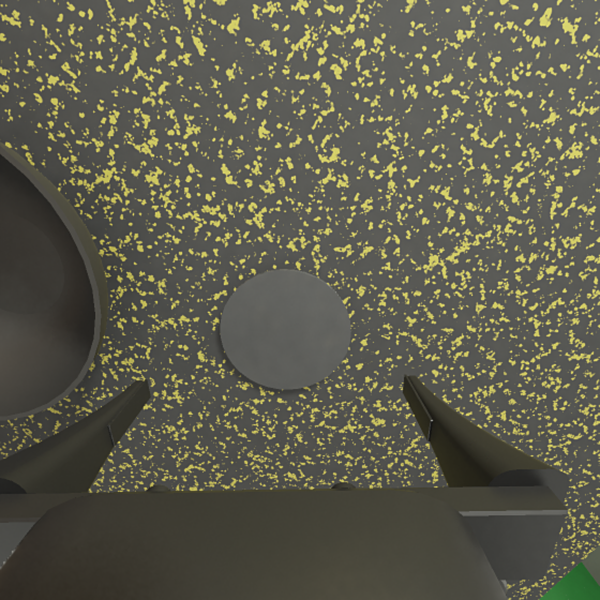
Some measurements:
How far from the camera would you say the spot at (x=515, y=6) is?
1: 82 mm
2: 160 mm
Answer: 2
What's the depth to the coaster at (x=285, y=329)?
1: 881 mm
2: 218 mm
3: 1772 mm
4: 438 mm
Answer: 2
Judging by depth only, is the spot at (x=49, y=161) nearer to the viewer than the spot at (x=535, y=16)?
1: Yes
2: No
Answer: 2
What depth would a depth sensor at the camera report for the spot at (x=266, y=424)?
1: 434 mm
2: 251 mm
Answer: 2
